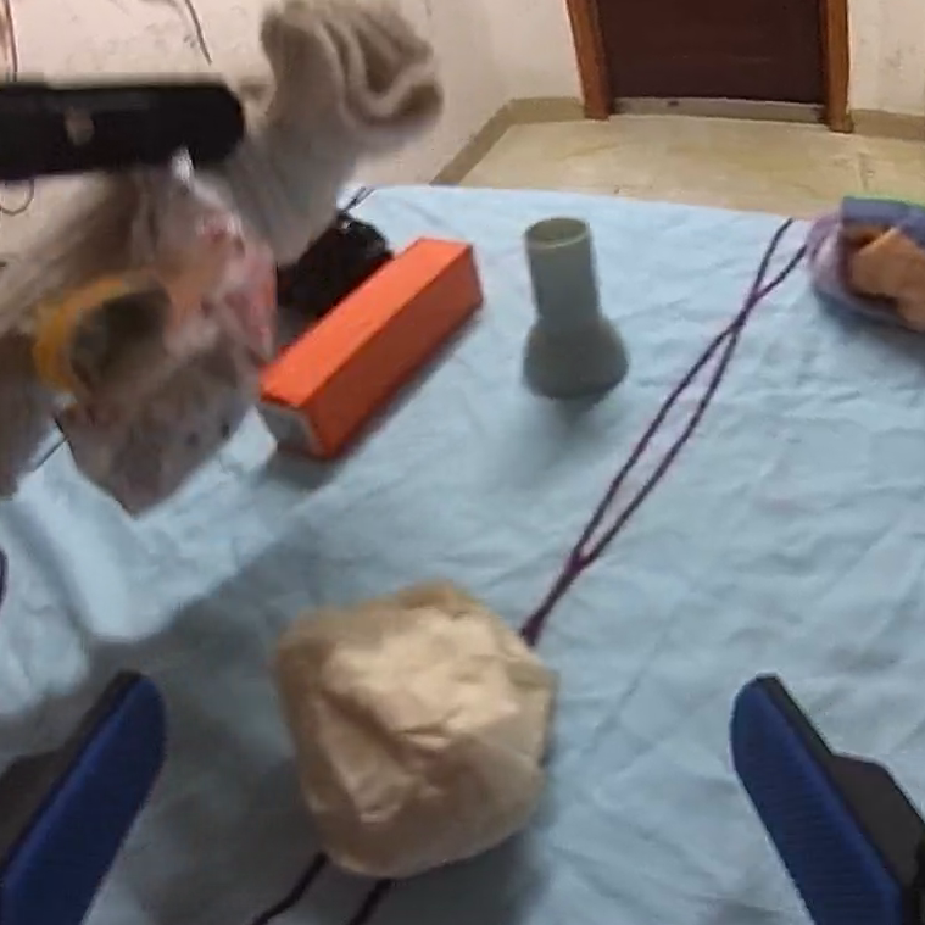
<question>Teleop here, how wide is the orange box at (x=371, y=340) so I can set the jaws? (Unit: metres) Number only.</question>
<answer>0.036</answer>
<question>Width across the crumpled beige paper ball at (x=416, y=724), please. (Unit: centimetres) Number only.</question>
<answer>4.8</answer>
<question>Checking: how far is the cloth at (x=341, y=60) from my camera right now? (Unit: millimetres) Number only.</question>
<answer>131</answer>
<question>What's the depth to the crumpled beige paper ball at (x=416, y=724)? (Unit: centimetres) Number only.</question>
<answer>11.8</answer>
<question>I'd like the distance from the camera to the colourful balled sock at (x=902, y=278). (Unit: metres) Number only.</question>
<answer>0.192</answer>
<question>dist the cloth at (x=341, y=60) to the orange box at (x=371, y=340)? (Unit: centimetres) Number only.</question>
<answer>10.4</answer>
